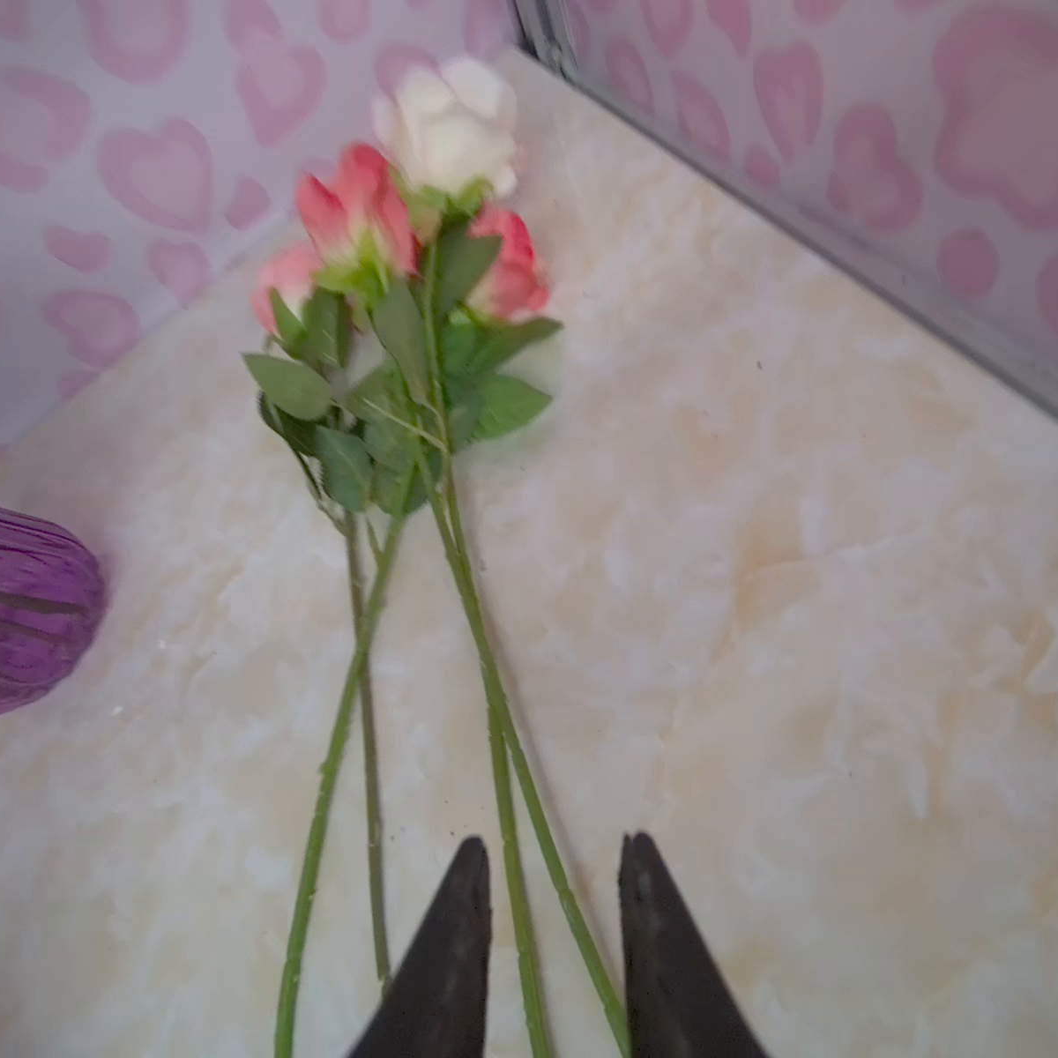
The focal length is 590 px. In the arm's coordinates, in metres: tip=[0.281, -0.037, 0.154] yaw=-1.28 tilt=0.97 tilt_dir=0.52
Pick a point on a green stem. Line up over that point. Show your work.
Green stem: at (393, 534)
Going straight down, the gripper lands at: (671, 856)
Offset right in the image: about -0.124 m
Offset up in the image: about 0.137 m
Image right, in the arm's axes = (cos(yaw), sin(yaw)) = (cos(-1.28), sin(-1.28)) = (0.287, -0.958)
Image up, in the arm's axes = (-sin(yaw), cos(yaw)) = (0.958, 0.287)
Move = offset right * image right + offset up * image up = -0.124 * (0.287, -0.958) + 0.137 * (0.958, 0.287) = (0.096, 0.158) m
New position = tip + move = (0.281, -0.037) + (0.096, 0.158) = (0.377, 0.121) m
Length of the move = sqrt(0.096^2 + 0.158^2) = 0.185 m
Lined up before the move (within 0.02 m)? 0.185 >= 0.02, so no
